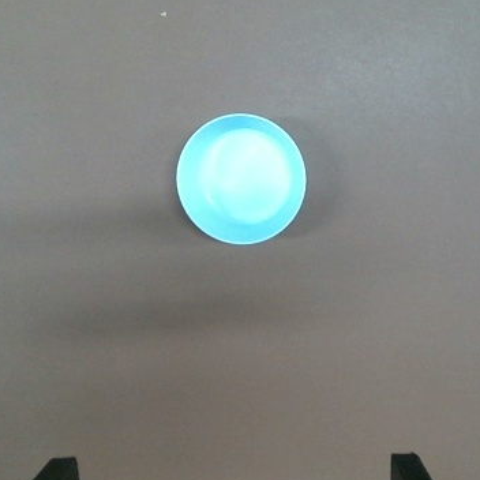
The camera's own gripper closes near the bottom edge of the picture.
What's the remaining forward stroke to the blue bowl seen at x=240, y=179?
37.9cm.
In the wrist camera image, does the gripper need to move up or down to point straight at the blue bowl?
Up.
